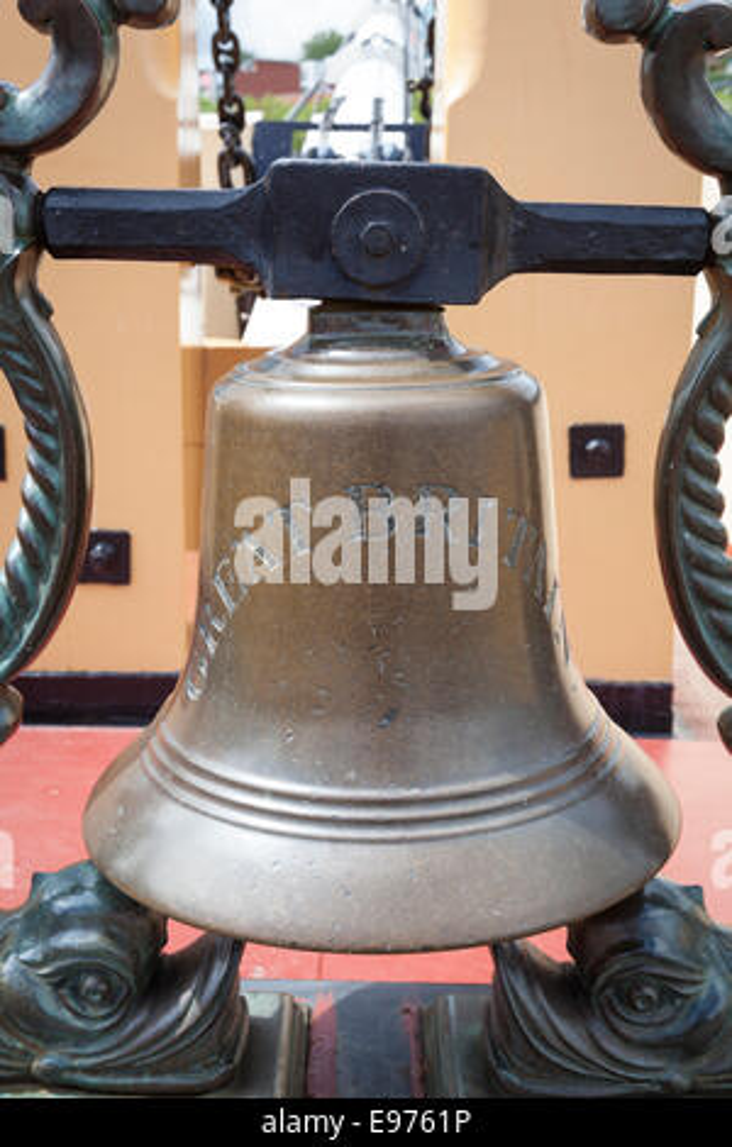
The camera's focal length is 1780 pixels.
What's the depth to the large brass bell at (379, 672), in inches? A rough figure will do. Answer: Approximately 50 inches.
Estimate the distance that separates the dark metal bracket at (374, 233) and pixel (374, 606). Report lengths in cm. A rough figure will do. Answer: Roughly 26 centimeters in a straight line.
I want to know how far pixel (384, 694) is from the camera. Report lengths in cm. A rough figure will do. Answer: Approximately 128 centimeters.
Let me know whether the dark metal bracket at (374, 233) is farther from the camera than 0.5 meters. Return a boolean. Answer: true
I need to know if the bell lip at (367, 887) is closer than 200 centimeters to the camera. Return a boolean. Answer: true
